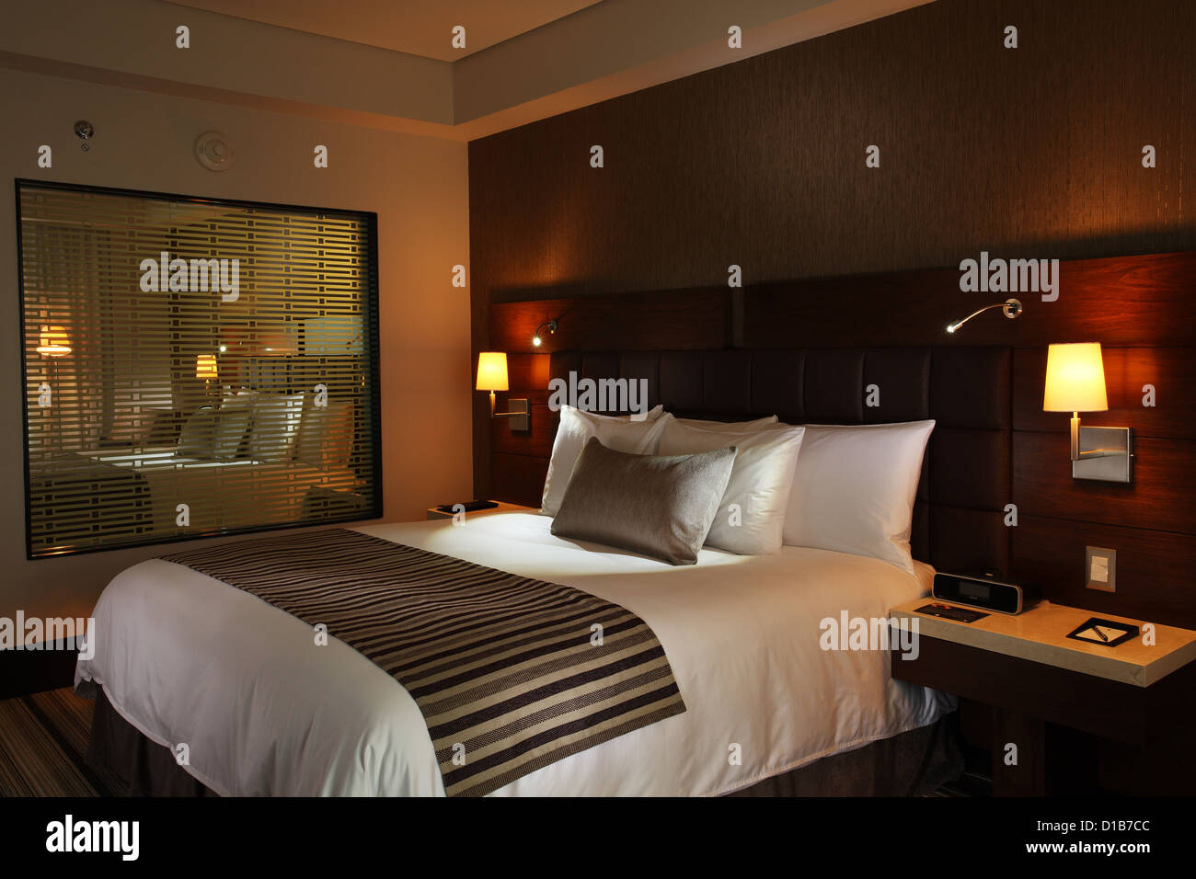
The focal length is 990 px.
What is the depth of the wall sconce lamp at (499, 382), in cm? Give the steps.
Edges: (482, 351), (524, 431)
Physical size ≈ 42.8 cm
Size in pixels = √((524 − 482)² + (431 − 351)²) = 90 px
Distance from the camera = focal length × physical size ÷ size in pixels = 990 × 42.8 ÷ 90 = 470.8 cm
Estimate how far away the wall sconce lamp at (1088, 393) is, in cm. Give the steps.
Edges: (1059, 343), (1110, 482)
Physical size ≈ 40.0 cm
Size in pixels = √((1110 − 1059)² + (482 − 343)²) = 148 px
Distance from the camera = focal length × physical size ÷ size in pixels = 990 × 40.0 ÷ 148 = 267.6 cm
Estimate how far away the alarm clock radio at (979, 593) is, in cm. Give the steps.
Edges: (932, 584), (1039, 602)
Physical size ≈ 30.4 cm
Size in pixels = √((1039 − 932)² + (602 − 584)²) = 109 px
Distance from the camera = focal length × physical size ÷ size in pixels = 990 × 30.4 ÷ 109 = 276.1 cm
